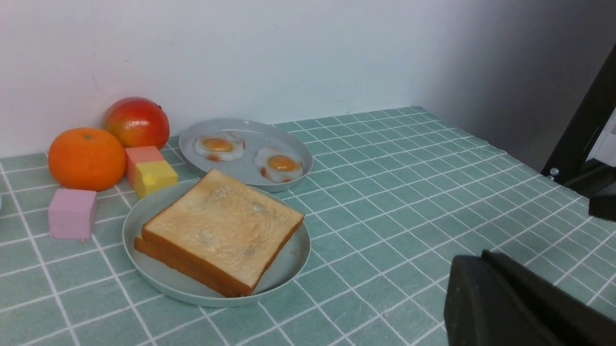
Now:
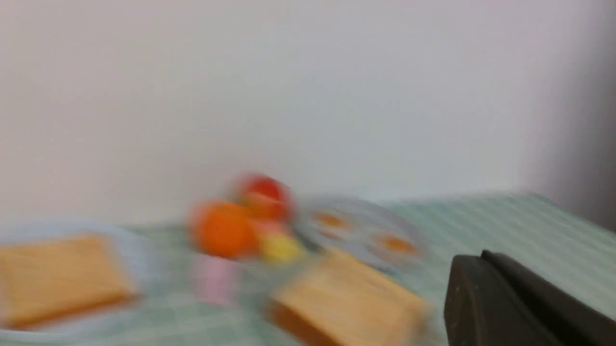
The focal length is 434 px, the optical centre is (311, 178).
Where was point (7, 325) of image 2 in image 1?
out of view
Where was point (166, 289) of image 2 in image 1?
[23, 228]
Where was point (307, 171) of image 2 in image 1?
[189, 92]
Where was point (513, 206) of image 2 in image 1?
[402, 122]
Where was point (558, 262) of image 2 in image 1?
[438, 172]
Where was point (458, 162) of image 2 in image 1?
[350, 80]
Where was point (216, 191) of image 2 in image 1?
[81, 117]
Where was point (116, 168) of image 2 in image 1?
out of view
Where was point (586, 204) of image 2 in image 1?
[469, 119]
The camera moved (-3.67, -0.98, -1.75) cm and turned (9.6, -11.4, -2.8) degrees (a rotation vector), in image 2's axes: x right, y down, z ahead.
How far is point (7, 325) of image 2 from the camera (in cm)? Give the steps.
Same point in image 1: out of view, so can't triangulate
Depth by eye ≈ 37.5 cm
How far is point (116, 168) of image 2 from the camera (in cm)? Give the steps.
Same point in image 1: out of view, so can't triangulate
Depth by eye ≈ 53.9 cm
